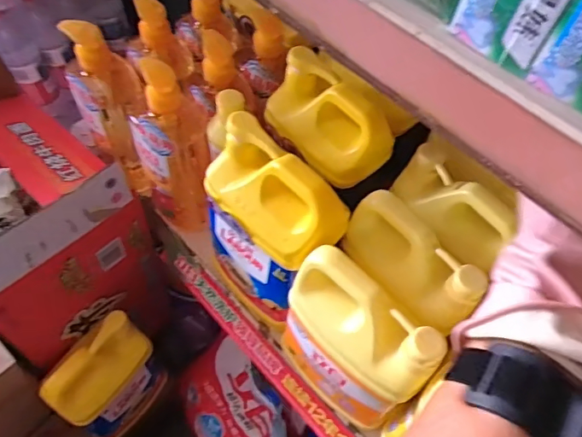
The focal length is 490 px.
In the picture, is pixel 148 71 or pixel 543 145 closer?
pixel 543 145

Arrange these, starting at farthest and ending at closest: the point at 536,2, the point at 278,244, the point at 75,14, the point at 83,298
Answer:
the point at 75,14 > the point at 83,298 > the point at 278,244 > the point at 536,2

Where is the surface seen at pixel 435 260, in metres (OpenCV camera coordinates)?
(0.132, 0.039, 0.443)

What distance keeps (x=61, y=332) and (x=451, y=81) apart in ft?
2.06

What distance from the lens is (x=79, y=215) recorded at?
0.55m

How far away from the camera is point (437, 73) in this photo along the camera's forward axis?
0.24 m

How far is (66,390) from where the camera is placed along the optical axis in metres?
0.63

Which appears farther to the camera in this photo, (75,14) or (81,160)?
(75,14)

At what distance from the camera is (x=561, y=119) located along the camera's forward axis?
0.703 feet

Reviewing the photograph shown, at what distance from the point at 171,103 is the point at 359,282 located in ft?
0.93

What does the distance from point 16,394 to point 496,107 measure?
74.7 centimetres

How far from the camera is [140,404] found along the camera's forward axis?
0.77 metres

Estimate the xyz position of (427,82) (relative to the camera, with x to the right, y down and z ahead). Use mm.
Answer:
(69, -69, 247)

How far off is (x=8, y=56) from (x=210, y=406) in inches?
26.55

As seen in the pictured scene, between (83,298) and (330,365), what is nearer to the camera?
(330,365)

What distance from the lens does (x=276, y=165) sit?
441 mm

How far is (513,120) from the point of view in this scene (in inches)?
8.92

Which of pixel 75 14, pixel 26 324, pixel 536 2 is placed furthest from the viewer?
pixel 75 14

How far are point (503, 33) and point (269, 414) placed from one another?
0.70 meters

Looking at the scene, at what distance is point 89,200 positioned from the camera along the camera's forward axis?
54.2 cm

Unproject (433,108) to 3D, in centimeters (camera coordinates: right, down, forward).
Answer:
(7.2, -5.6, 24.7)

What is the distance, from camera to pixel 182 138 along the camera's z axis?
57.7 centimetres

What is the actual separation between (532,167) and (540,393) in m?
0.11
